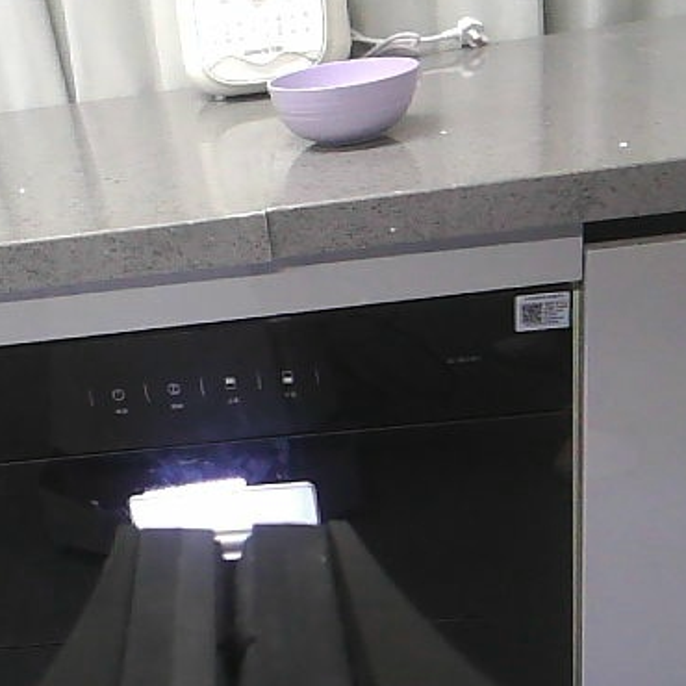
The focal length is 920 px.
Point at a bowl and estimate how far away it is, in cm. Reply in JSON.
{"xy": [336, 102], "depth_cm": 77.0}
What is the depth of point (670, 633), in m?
0.81
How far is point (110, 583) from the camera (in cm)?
10.1
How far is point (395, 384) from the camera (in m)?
0.74
